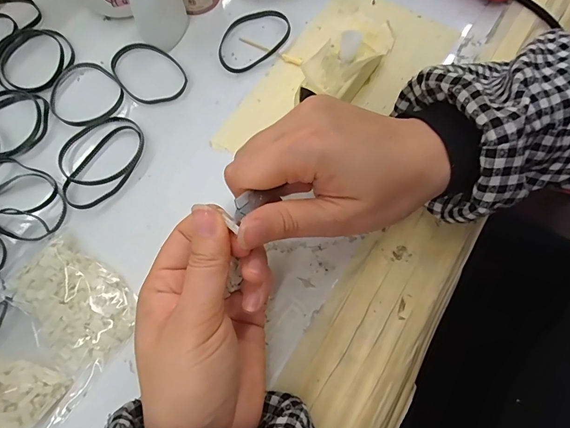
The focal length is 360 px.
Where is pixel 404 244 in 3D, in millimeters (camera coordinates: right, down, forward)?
(82, 21, 255)

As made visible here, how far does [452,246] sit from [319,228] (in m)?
0.122

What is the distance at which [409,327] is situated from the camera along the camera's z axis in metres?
0.235

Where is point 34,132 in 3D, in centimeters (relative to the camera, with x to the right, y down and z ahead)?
(-19.4, -6.3, 27.3)

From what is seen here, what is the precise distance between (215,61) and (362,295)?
21.9 cm

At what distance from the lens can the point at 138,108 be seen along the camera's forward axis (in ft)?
0.937

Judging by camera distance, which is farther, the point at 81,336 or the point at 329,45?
the point at 329,45

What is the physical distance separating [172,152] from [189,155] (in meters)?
0.013

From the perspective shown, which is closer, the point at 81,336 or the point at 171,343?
the point at 171,343

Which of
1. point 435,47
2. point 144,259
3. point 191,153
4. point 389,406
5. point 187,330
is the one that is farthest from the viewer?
point 435,47

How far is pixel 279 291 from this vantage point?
243mm

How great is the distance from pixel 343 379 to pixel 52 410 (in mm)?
176

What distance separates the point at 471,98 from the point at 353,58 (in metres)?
0.100

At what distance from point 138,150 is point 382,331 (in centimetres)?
21.7

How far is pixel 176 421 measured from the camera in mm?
150

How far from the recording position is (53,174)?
0.860ft

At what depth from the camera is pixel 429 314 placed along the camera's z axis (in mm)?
238

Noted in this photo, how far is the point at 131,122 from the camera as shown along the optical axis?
0.913 ft

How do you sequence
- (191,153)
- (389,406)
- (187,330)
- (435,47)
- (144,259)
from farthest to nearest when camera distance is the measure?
(435,47) > (191,153) > (144,259) > (389,406) > (187,330)

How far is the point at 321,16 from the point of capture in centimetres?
31.7

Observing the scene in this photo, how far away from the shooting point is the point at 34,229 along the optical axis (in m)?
0.251

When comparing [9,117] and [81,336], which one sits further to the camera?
[9,117]

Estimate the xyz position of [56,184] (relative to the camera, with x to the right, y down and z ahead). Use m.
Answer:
(-0.168, -0.021, 0.259)
